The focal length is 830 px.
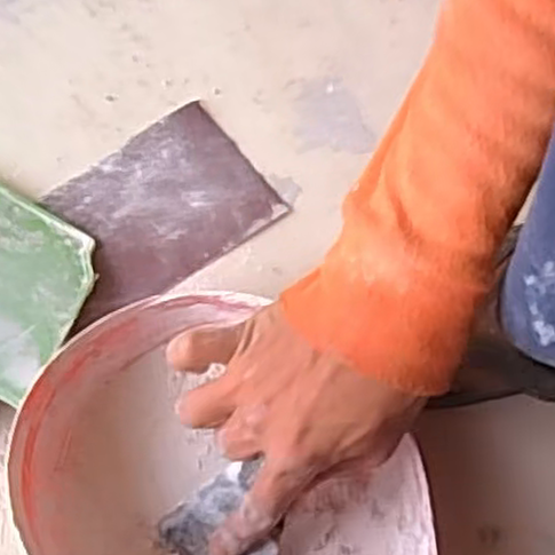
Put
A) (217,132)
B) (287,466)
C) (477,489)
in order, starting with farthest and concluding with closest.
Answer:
(217,132)
(477,489)
(287,466)

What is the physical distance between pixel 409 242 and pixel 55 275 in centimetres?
22.7

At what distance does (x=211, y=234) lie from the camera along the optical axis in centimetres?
53.2

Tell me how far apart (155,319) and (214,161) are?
0.437 feet

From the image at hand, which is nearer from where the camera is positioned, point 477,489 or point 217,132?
point 477,489

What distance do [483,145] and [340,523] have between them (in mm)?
223

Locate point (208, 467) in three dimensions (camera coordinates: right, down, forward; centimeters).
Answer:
(-3.9, 10.8, 46.8)

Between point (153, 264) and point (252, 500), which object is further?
point (153, 264)

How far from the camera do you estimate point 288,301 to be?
1.323 feet

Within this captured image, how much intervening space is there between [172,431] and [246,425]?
10.0 cm

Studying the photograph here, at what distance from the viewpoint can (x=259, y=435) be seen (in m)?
0.39

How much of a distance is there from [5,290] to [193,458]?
5.85 inches

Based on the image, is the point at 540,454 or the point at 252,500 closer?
the point at 252,500

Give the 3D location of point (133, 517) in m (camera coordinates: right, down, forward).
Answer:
(-0.082, 0.137, 0.460)

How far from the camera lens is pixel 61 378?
0.44m

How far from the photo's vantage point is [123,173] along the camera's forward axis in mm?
545

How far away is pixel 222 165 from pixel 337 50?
0.13m

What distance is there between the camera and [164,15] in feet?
1.98

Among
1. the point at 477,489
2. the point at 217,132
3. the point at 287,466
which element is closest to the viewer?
the point at 287,466

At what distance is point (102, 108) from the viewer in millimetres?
570

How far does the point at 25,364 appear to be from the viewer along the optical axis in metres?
0.44

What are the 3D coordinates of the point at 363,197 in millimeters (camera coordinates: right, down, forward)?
(38, -36, 397)

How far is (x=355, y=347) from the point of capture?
376 mm
